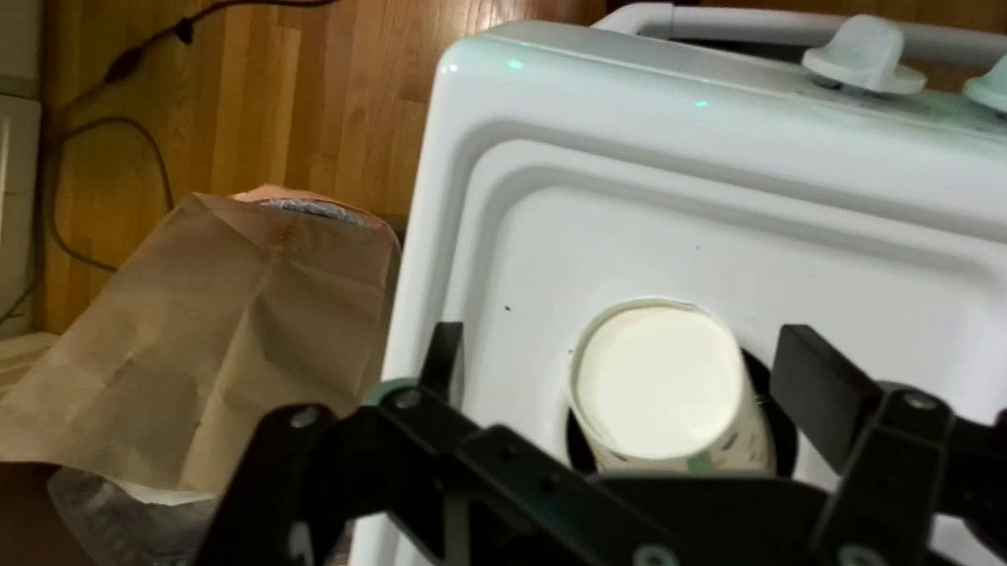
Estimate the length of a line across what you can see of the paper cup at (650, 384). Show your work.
Actual span: about 6.0 cm
Edge pixels: (569, 384), (751, 386)
Apparent span = sqrt((751 - 569)^2 + (386 - 384)^2) = 182 px
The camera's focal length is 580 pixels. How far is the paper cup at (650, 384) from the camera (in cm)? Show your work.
Depth = focal length * actual span / apparent span = 580 * 6.0 / 182 = 19.1 cm
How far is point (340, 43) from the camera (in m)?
1.192
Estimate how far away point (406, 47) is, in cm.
116.6
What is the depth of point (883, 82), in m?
0.235
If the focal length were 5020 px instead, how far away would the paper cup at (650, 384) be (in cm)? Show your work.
Depth = focal length * actual span / apparent span = 5020 * 6.0 / 182 = 165.5 cm
